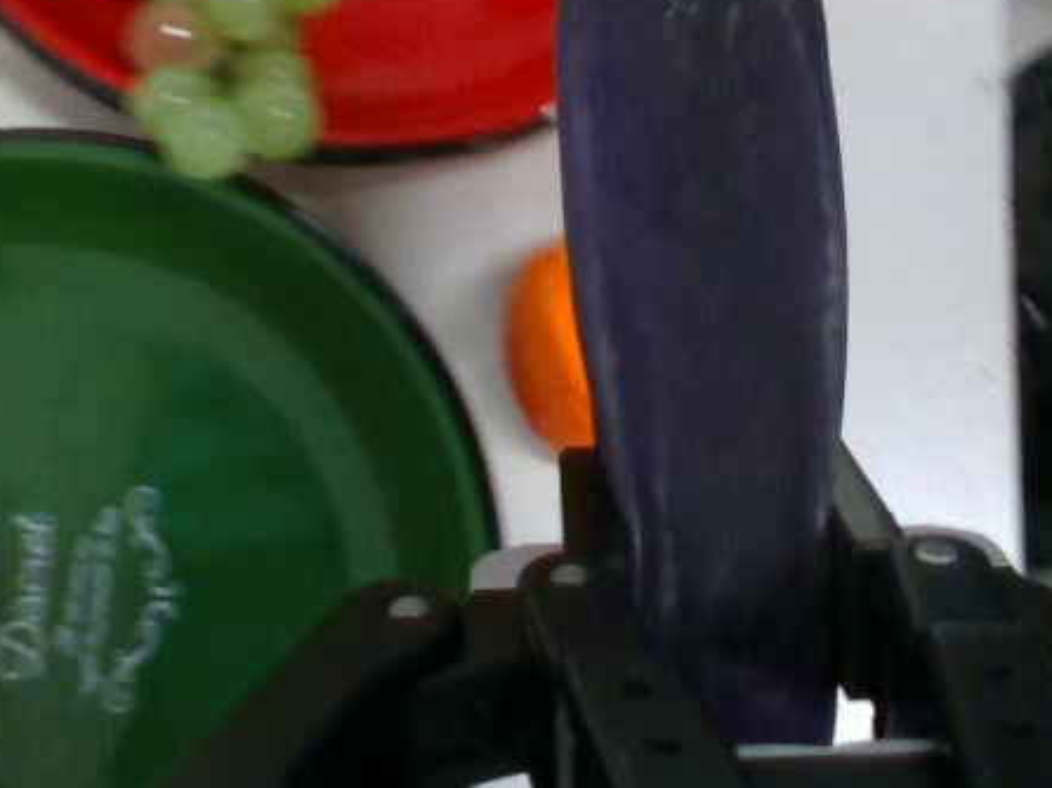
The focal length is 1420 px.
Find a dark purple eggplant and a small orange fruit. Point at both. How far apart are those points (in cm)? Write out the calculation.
Dark purple eggplant: pixel (706, 244), depth ≈ 16.5 cm
Small orange fruit: pixel (546, 350), depth ≈ 32.2 cm
Gap across the image ≈ 1.6 cm
Depth gap = 32.2 - 16.5 = 15.7 cm
Distance = √(gap across the image² + depth gap²) = √(1.6² + 15.7²) = 15.8 cm
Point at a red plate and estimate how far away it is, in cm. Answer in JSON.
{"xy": [428, 8], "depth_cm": 37.7}
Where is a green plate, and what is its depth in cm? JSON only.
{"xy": [168, 503], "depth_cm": 34.9}
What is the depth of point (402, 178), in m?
0.371
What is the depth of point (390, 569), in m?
0.338
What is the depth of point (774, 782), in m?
0.117
